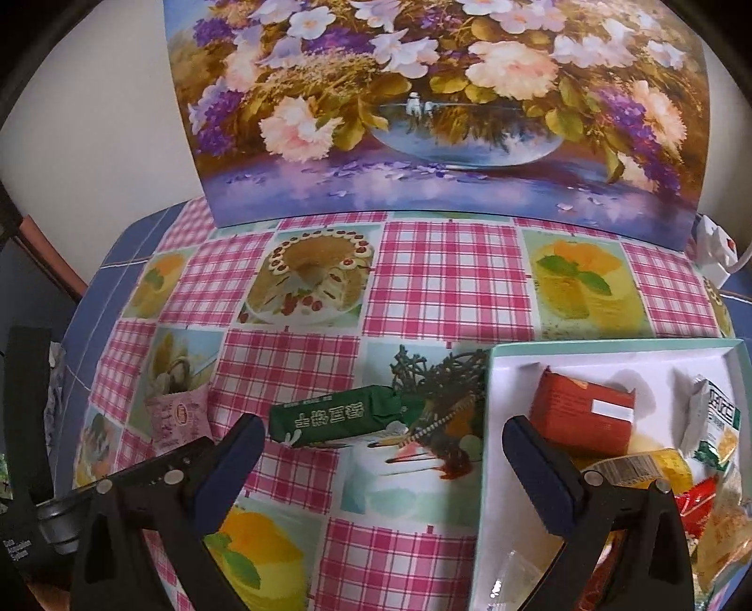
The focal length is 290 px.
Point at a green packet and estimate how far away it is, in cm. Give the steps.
Pixel: (334, 419)
Edge pixels: (340, 391), (350, 437)
Size in pixels = sqrt((350 - 340)^2 + (437 - 391)^2) = 47 px
True size: about 2.4 cm
Depth = focal length * true size / size in pixels = 290 * 2.4 / 47 = 14.8 cm
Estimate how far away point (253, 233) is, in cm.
29.7
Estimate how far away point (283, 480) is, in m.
0.163
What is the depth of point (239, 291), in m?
0.253
